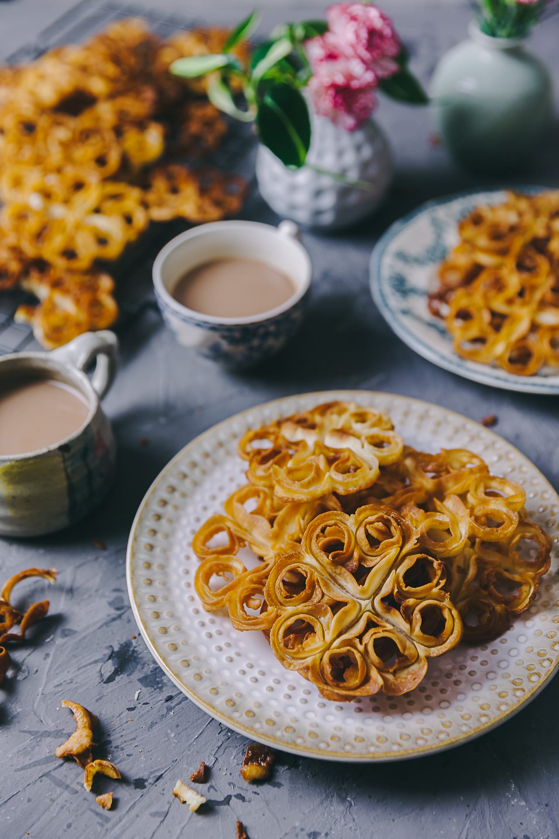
Q1. Would you mind estimating how wide the rosette cookie at (361,605) is?
A1. I'd say 8.0 cm.

Q2. Find the real distance, not the image one, between the white textured vase at (322,188) and the green ceramic vase at (490,102).
A2. It's about 12.7 cm.

Q3. Which is further into the scene, the green ceramic vase at (490,102) or the rosette cookie at (361,605)?
A3. The green ceramic vase is the more distant one.

